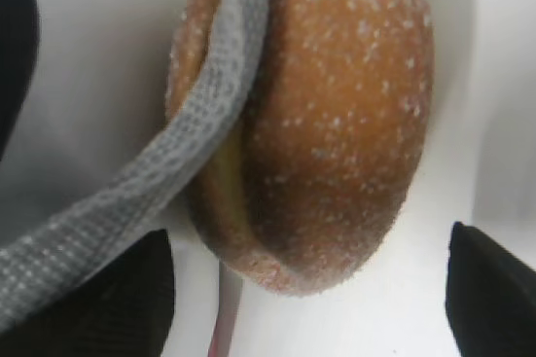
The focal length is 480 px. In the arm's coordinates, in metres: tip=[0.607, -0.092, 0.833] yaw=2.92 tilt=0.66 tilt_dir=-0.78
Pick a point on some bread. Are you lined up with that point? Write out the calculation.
Bread: pixel (297, 199)
Going straight down, the gripper lands at: (308, 260)
Offset right in the picture ≈ 0.007 m (measured parallel to the ground, though from here the point appears left of the landing spot)
Offset up in the picture ≈ 0.019 m
Picture right, in the arm's axes = (cos(yaw), sin(yaw)) = (cos(2.92), sin(2.92)) = (-0.976, 0.220)
Picture up, in the arm's axes = (-sin(yaw), cos(yaw)) = (-0.220, -0.976)
Move = offset right · picture right + offset up · picture up = 0.007 · (-0.976, 0.220) + 0.019 · (-0.220, -0.976) = (-0.011, -0.017) m
Target = tip + move = (0.607, -0.092) + (-0.011, -0.017) = (0.596, -0.109) m
Length of the move = √((-0.011)² + (-0.017)²) = 0.02025 m
Lined up (within 0.02 m)? 0.02025 ≥ 0.02, so no
